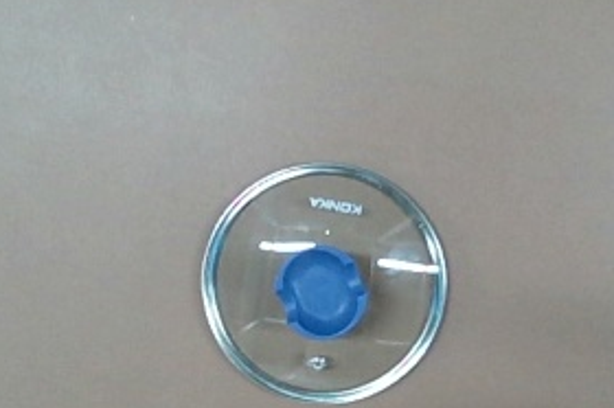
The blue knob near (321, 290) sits 55.1cm from the camera.
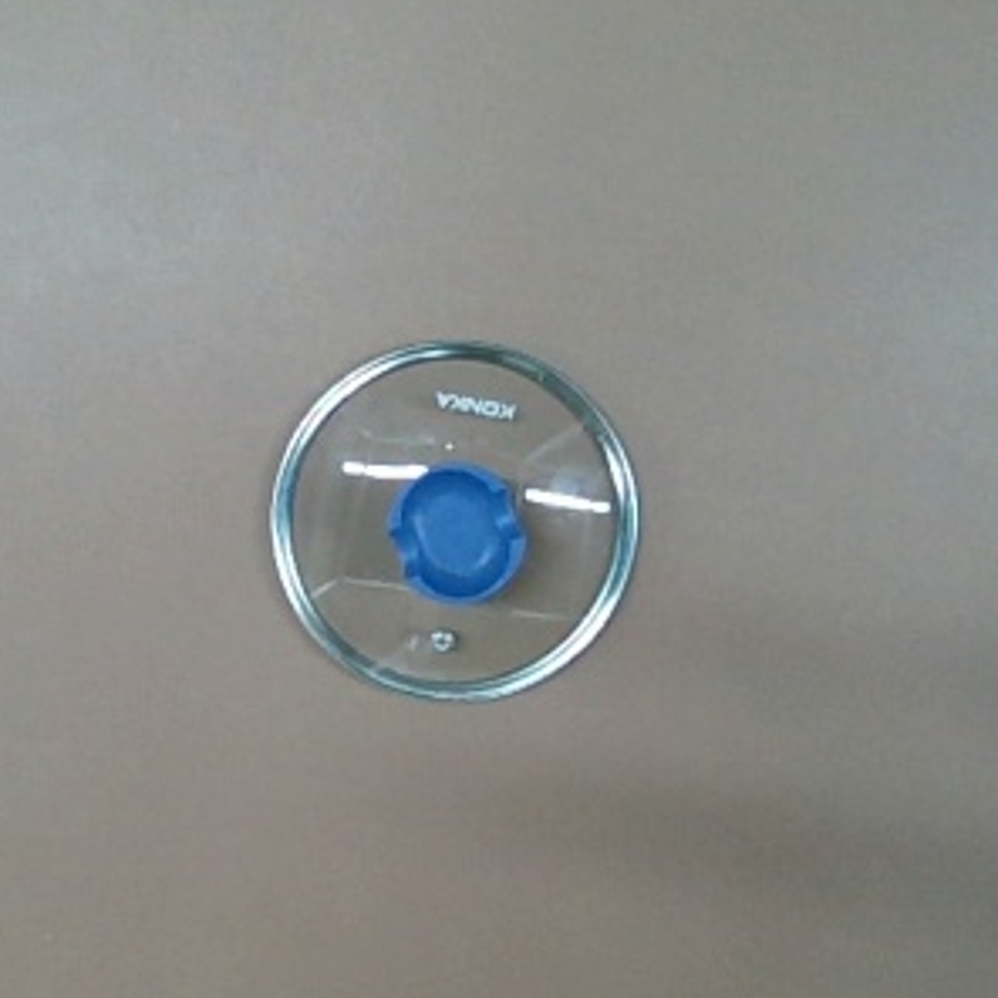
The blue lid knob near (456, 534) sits 56.9cm from the camera.
